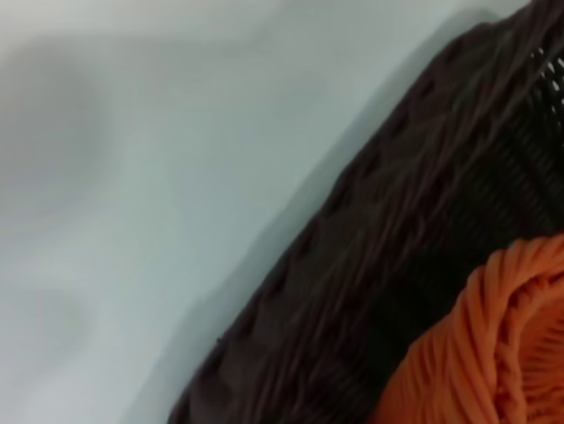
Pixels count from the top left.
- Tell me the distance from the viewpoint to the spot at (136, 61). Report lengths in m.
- It's roughly 0.280 m from the lens.
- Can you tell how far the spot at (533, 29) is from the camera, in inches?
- 10.1 in.
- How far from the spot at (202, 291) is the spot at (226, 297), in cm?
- It comes to 1.1 cm.
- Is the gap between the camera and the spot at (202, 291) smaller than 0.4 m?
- yep
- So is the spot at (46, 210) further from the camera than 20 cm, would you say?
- yep
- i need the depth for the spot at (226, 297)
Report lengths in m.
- 0.309 m or so.
